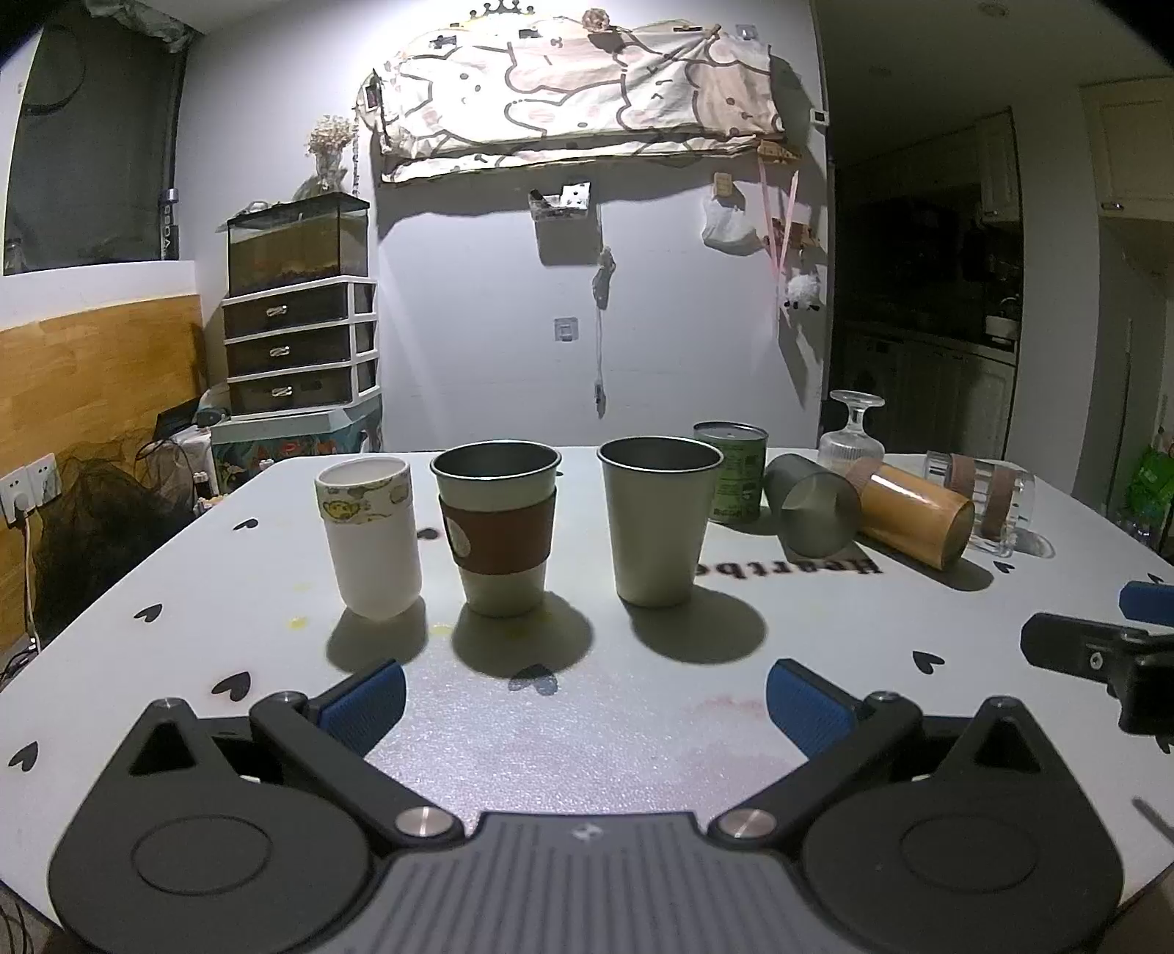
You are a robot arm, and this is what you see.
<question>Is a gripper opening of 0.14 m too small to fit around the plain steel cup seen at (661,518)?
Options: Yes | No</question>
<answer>No</answer>
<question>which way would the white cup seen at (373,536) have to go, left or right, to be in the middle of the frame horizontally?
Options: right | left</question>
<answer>right</answer>
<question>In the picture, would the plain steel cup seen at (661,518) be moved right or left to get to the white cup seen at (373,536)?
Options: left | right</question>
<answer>left</answer>
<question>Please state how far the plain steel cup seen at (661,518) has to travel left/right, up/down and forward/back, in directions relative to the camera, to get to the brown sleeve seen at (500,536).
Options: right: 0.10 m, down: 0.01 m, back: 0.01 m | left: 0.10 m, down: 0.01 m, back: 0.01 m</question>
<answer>left: 0.10 m, down: 0.01 m, back: 0.01 m</answer>
